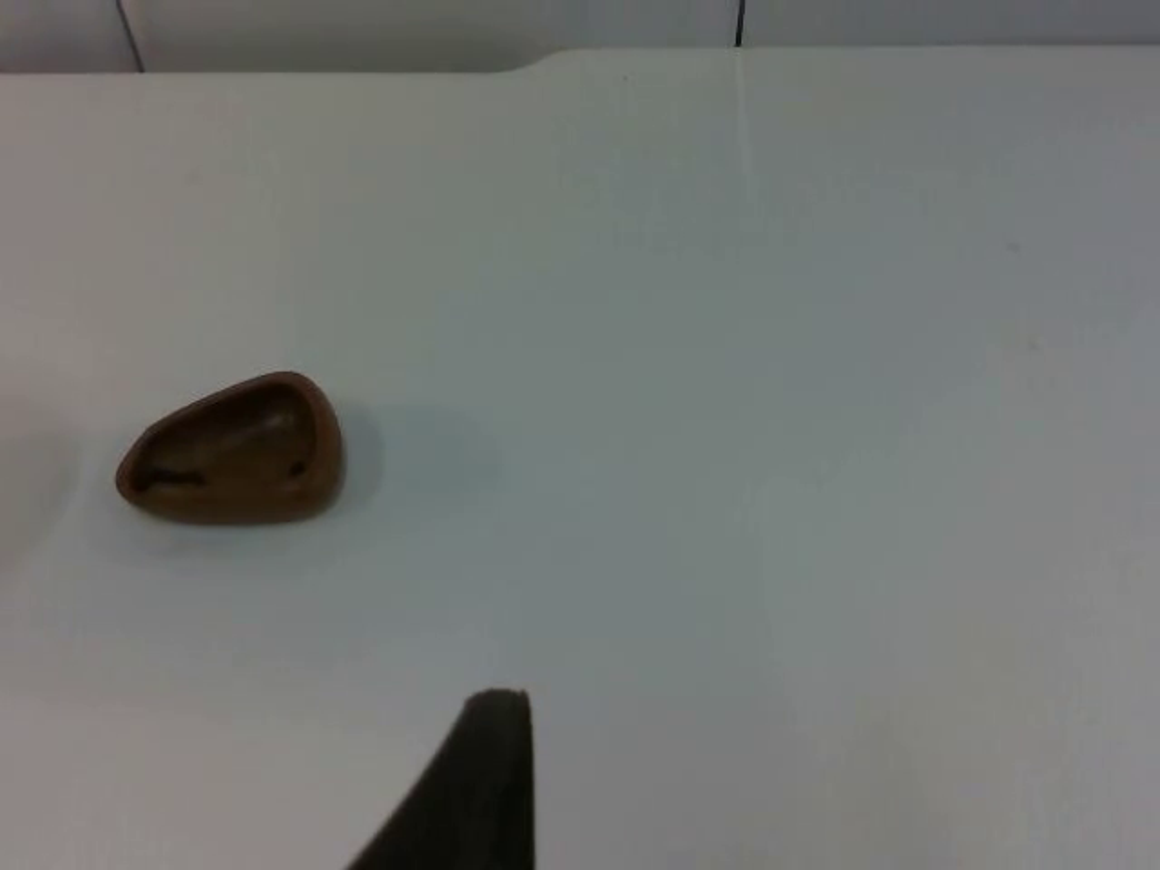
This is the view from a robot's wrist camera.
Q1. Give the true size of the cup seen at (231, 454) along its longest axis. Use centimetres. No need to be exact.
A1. 10 cm or so.

